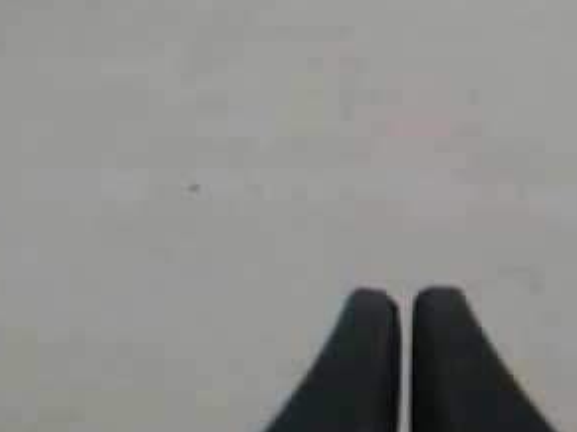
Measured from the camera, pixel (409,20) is 47 centimeters away.
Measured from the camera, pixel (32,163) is 43 centimeters away.
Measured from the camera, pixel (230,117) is 43 centimeters away.
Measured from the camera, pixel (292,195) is 39 centimeters away.
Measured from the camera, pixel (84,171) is 42 centimeters away.
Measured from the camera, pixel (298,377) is 33 centimeters away.
